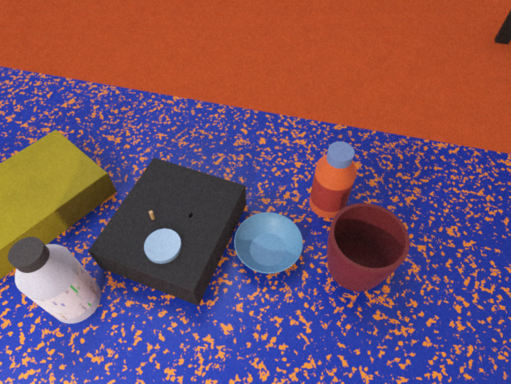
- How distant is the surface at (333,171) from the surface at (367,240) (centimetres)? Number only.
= 10.2
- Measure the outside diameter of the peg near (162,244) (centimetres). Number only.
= 4.1
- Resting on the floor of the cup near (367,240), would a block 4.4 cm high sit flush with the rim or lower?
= yep
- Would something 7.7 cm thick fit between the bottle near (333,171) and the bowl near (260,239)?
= nope
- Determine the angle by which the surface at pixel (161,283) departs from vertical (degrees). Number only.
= 0
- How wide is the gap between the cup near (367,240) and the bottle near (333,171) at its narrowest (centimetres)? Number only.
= 2.8
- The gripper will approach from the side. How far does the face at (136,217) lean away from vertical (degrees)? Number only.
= 90
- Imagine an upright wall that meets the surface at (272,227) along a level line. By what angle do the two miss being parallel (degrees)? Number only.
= 49
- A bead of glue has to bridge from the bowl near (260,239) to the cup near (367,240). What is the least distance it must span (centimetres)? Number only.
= 2.9
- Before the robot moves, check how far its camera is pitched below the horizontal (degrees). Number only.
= 54
